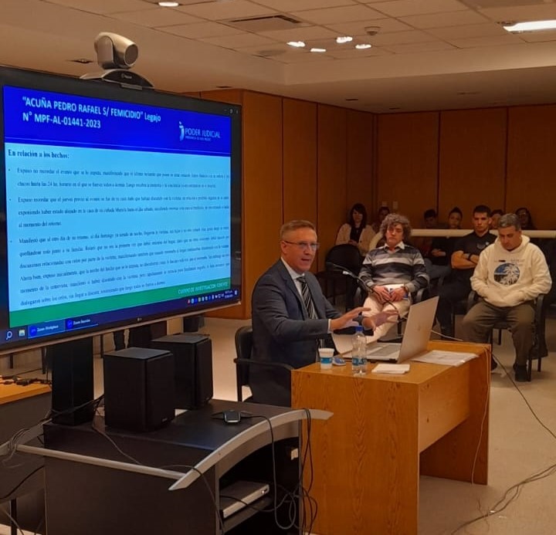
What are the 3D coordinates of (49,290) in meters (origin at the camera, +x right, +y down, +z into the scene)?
(-0.57, 0.06, 1.99)

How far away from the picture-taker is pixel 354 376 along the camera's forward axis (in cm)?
334

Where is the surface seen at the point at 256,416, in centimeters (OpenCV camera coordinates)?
(-6, 43, 230)

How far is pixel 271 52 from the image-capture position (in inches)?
309

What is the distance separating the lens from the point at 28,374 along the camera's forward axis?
6.29 m

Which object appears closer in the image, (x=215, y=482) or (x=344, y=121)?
(x=215, y=482)

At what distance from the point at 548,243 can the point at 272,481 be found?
748 cm

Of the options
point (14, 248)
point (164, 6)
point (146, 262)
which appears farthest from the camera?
point (164, 6)

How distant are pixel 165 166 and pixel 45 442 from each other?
0.84 meters

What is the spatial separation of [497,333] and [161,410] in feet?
21.3

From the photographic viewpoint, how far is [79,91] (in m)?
2.02

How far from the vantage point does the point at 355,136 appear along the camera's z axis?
11680 millimetres

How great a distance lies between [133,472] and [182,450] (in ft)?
0.50

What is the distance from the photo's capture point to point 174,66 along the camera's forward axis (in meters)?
7.31

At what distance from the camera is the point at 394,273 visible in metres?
6.77

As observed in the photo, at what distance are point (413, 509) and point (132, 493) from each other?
157 cm

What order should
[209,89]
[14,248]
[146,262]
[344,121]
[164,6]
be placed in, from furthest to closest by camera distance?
[344,121]
[209,89]
[164,6]
[146,262]
[14,248]

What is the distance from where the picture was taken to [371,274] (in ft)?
22.5

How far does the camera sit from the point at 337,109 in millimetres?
11055

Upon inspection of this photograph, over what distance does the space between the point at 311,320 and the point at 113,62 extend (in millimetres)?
1848

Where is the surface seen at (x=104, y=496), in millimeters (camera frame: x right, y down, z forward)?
(-467, 615, 2145)

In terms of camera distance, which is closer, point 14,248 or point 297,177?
point 14,248

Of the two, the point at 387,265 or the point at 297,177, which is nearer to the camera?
the point at 387,265
